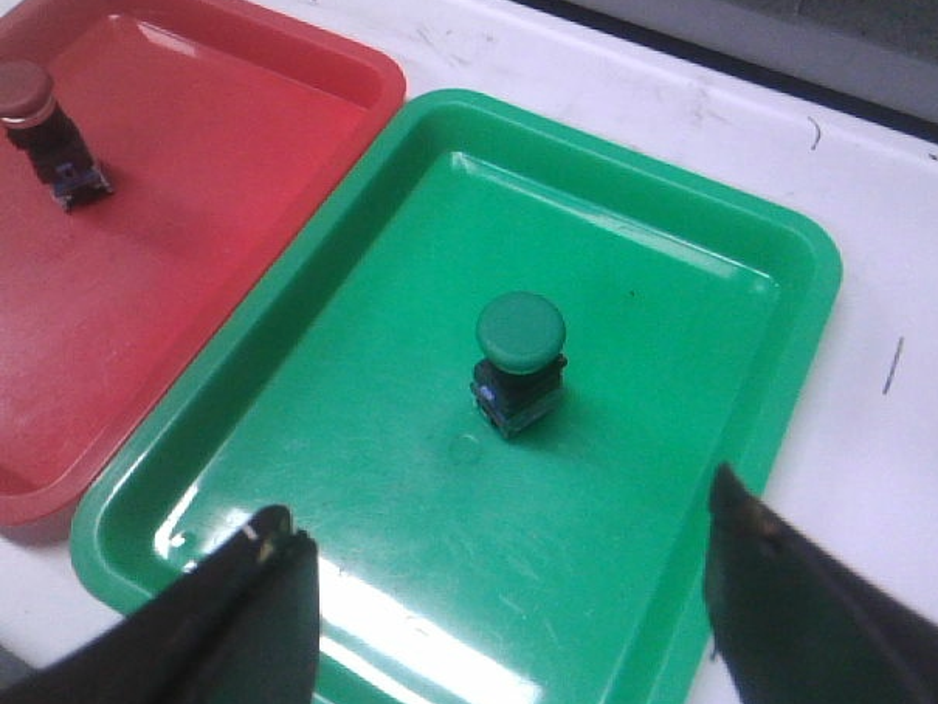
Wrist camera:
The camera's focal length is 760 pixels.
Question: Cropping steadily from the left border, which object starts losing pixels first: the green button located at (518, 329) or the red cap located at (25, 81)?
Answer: The red cap.

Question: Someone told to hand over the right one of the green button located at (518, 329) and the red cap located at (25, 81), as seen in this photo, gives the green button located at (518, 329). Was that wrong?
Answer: No.

